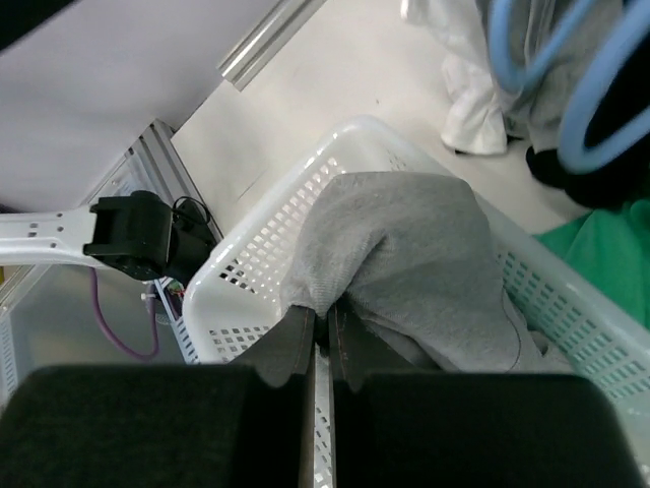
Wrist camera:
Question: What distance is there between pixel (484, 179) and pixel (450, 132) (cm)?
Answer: 5.7

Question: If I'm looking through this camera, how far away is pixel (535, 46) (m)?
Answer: 0.282

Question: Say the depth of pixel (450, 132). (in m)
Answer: 0.387

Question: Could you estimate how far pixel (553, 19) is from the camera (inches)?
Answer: 11.3

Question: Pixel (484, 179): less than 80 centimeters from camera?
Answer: Yep.

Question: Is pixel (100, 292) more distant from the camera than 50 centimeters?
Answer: Yep.

